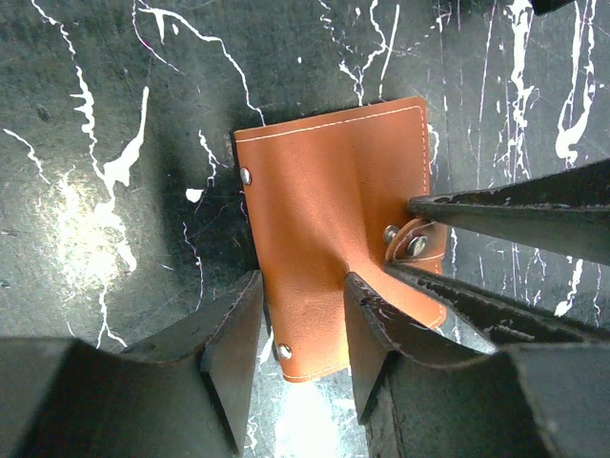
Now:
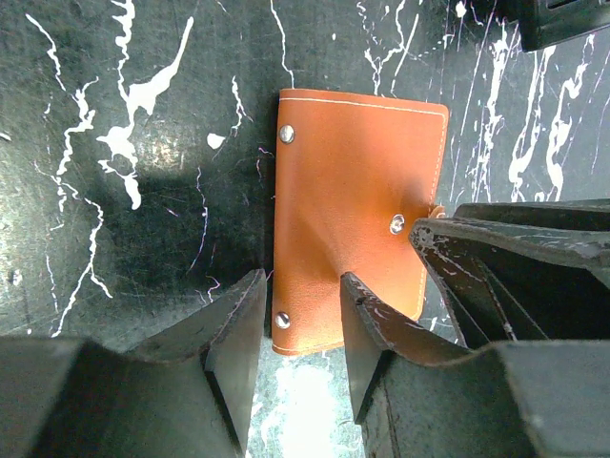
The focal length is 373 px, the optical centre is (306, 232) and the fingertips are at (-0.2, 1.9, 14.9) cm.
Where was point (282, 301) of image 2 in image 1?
[284, 331]
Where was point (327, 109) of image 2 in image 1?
[282, 141]
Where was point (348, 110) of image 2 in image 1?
[305, 136]
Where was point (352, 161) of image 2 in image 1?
[323, 186]
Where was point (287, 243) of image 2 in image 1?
[280, 281]
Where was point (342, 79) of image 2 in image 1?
[318, 101]
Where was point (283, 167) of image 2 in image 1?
[253, 208]
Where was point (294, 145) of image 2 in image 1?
[257, 185]
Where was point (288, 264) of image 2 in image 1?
[283, 297]
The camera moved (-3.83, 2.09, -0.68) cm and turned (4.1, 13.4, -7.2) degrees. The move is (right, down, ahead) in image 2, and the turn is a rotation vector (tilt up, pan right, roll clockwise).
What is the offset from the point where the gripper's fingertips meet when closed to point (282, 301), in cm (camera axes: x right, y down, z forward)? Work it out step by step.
Same point in image 1: (284, 331)
Lens distortion: small
Corrected for the turn = (284, 331) rotated by (-4.1, -13.4, 7.2) degrees = (177, 356)
Parallax in x = 177 − 282 = -105 px
Pixels from centre = 177 − 306 = -129 px
Depth = (focal length × move right − pixels from centre × move ahead) ÷ parallax = (373 × (-3.83) − (-129) × (-0.68)) ÷ (-105) = (-1428.59 − 87.72) ÷ (-105) = -1516.31 ÷ (-105) = 14.4 cm
Right of the camera = (x − centre x) × depth ÷ focal length = (282 − 306) × 14.4 ÷ 373 = -0.9 cm
Down from the camera = (y − centre y) × depth ÷ focal length = (301 − 232) × 14.4 ÷ 373 = 2.7 cm
From the fingertips = (right, down, depth) − fingertips = (-0.9, 2.7, 14.4) − (-0.2, 1.9, 14.9) = (-0.7, 0.8, -0.5) cm
Between the fingers? yes
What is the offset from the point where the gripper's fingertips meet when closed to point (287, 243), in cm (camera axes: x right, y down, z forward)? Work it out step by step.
Same point in image 1: (280, 281)
Lens distortion: small
Corrected for the turn = (280, 281) rotated by (-4.1, -13.4, 7.2) degrees = (180, 302)
Parallax in x = 180 − 287 = -107 px
Pixels from centre = 180 − 306 = -126 px
Depth = (focal length × move right − pixels from centre × move ahead) ÷ parallax = (373 × (-3.83) − (-126) × (-0.68)) ÷ (-107) = (-1428.59 − 85.68) ÷ (-107) = -1514.27 ÷ (-107) = 14.2 cm
Right of the camera = (x − centre x) × depth ÷ focal length = (287 − 306) × 14.2 ÷ 373 = -0.7 cm
Down from the camera = (y − centre y) × depth ÷ focal length = (243 − 232) × 14.2 ÷ 373 = 0.4 cm
From the fingertips = (right, down, depth) − fingertips = (-0.7, 0.4, 14.2) − (-0.2, 1.9, 14.9) = (-0.5, -1.5, -0.7) cm
Between the fingers? maybe
